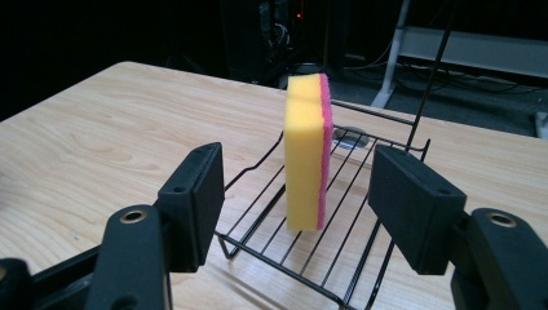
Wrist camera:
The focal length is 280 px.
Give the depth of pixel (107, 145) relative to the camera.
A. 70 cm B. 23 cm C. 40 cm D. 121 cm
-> C
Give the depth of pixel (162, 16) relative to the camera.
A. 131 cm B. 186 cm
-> A
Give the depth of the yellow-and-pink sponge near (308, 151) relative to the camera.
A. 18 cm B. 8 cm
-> A
